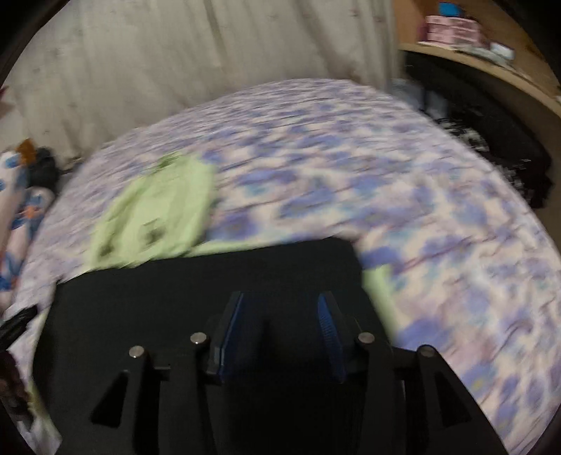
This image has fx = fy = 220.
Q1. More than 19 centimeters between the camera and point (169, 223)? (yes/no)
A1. Yes

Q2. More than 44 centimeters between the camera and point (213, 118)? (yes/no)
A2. Yes

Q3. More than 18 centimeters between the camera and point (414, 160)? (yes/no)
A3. Yes

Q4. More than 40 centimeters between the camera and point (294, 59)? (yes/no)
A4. Yes

